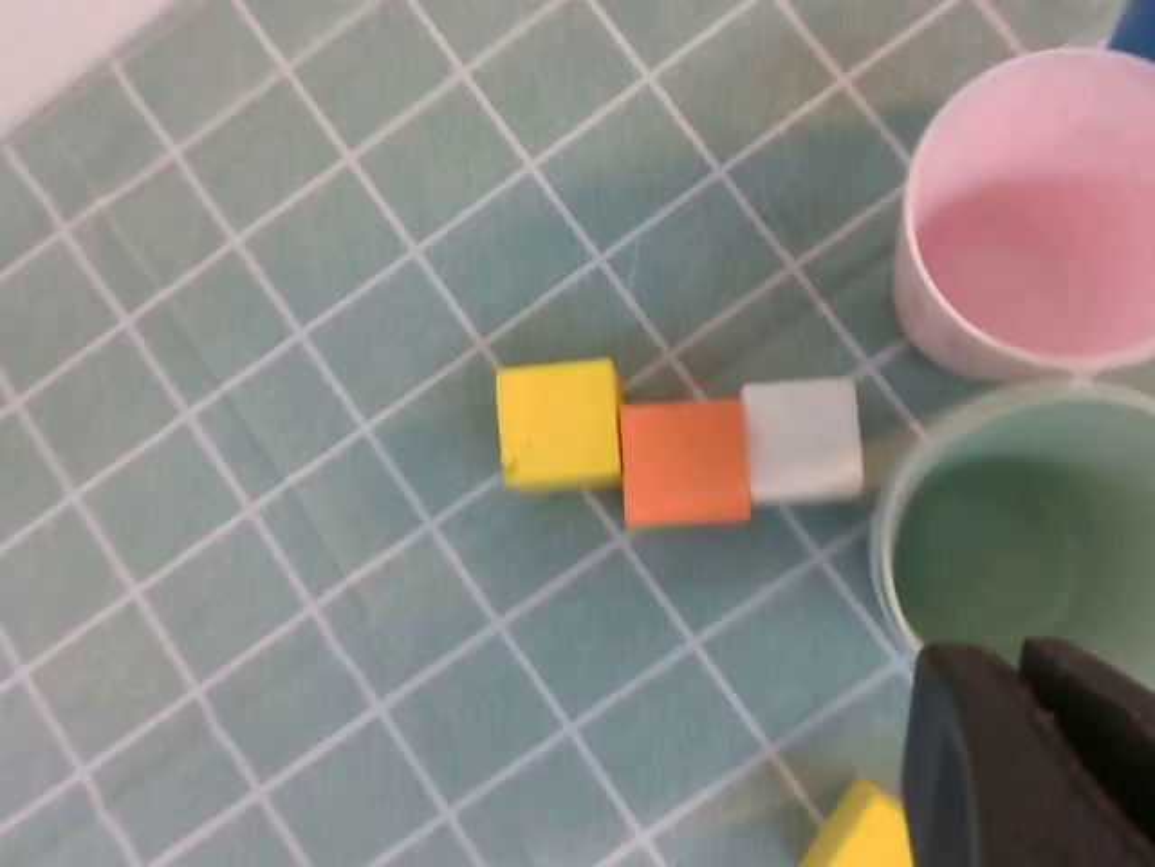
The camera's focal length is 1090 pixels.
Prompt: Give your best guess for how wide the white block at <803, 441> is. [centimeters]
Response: 3.2cm

